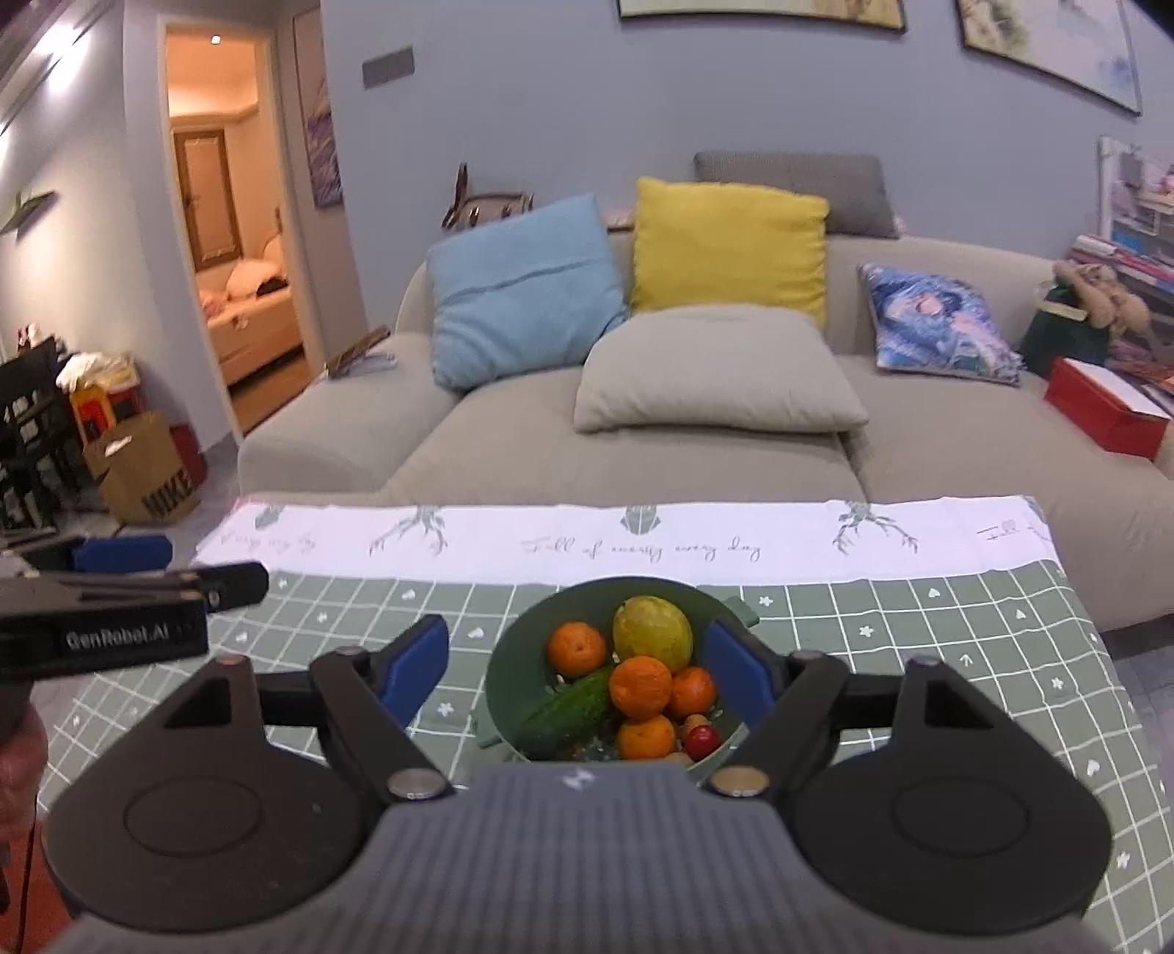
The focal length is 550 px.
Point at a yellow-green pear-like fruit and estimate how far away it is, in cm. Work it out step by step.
Pixel: (651, 632)
Edges: (612, 623), (693, 640)
Apparent size = √((693 - 612)² + (640 - 623)²) = 83 px
Real size ≈ 6.4 cm
Distance = focal length × real size / apparent size = 550 × 6.4 / 83 = 42.4 cm
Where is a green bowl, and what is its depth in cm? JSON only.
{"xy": [514, 661], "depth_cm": 41.4}
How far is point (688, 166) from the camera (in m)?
1.236
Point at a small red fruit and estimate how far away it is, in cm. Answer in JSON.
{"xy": [701, 740], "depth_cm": 35.5}
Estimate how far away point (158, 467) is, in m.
1.585
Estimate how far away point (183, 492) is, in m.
1.693
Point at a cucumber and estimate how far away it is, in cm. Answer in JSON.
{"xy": [569, 709], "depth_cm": 35.4}
